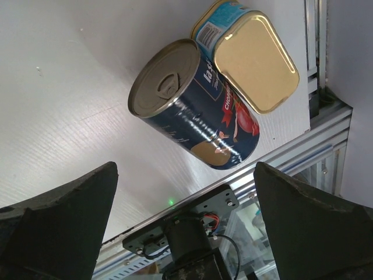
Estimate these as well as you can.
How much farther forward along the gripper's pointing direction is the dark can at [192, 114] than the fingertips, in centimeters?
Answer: 4.0
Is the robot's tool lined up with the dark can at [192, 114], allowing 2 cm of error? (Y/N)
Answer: Y
